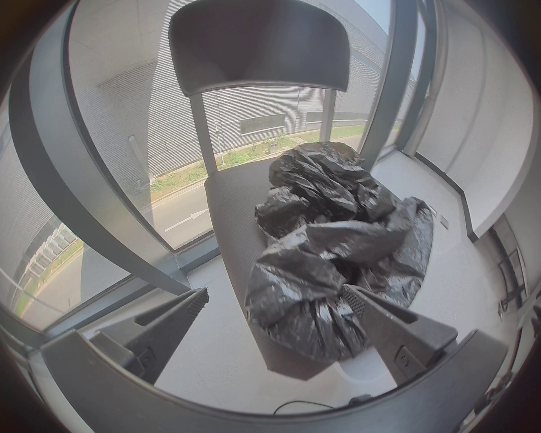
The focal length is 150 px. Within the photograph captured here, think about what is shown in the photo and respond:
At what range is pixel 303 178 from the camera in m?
0.202

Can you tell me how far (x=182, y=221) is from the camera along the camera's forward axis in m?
0.514

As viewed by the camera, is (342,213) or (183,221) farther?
(183,221)

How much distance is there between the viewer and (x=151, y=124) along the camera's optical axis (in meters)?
0.253

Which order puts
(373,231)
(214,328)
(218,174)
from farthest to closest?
(214,328), (218,174), (373,231)

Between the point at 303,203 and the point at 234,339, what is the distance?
0.552m

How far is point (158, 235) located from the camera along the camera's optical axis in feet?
1.469

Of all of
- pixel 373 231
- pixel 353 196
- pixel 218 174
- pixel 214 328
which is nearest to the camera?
pixel 373 231

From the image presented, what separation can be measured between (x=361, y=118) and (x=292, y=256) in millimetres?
1154

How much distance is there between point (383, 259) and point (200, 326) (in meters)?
0.621

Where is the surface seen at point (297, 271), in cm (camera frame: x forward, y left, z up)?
(12.1, -2.4, -4.7)

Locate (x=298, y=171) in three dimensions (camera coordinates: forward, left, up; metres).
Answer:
(0.209, -0.042, 0.067)

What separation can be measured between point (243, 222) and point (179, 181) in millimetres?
326

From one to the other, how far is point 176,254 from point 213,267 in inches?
6.80

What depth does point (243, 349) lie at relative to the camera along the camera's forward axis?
40.5 cm

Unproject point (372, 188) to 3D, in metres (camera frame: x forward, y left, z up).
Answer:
(0.170, -0.137, 0.038)

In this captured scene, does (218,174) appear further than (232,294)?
No

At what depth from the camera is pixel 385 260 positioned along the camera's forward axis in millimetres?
147

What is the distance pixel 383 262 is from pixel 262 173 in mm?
266

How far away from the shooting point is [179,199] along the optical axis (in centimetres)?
44.9

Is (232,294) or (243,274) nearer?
(243,274)

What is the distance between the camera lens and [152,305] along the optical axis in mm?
465

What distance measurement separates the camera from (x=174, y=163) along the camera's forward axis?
358mm
